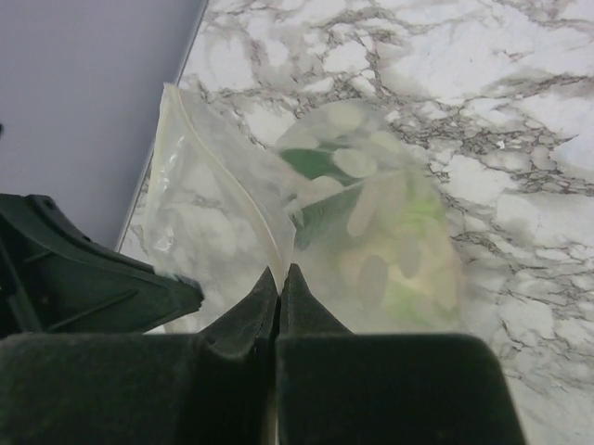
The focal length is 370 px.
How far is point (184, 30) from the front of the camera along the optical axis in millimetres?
592

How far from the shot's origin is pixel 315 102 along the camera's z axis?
1.456 feet

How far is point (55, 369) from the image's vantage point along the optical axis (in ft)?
0.107

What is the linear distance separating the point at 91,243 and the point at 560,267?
36.5cm

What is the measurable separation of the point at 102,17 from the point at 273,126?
0.286 metres

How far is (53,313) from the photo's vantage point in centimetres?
19.6

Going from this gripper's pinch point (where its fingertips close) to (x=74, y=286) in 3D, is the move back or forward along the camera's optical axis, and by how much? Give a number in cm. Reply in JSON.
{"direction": "forward", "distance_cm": 5.2}

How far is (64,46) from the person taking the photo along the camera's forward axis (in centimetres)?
47.2

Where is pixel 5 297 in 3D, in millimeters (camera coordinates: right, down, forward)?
(-151, 37, 184)

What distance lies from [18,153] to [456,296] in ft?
1.826

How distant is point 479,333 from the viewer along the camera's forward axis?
0.334 m

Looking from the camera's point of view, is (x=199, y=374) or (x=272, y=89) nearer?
(x=199, y=374)

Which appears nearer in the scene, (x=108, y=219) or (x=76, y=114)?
(x=76, y=114)

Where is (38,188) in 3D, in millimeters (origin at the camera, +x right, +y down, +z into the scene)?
(-366, -50, 506)

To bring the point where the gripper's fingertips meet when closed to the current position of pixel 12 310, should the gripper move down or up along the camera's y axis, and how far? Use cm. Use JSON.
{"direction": "down", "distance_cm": 2.5}

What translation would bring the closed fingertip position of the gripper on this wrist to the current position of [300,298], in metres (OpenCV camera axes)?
(0.006, 0.002, -0.045)

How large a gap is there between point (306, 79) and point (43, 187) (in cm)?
39.8

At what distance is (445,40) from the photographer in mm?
377

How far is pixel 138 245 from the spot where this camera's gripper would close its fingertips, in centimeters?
48.8

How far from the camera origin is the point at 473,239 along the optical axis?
345mm

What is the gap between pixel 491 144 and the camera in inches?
13.64

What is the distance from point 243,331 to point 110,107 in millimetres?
575

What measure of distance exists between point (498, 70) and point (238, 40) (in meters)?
0.345

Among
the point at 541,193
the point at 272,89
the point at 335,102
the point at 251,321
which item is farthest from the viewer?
the point at 272,89

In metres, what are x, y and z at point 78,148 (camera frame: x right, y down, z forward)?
(-0.324, -0.111, 0.529)

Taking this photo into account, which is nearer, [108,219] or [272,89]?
[272,89]

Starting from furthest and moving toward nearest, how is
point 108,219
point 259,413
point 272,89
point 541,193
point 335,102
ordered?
point 108,219 > point 272,89 > point 335,102 > point 541,193 > point 259,413
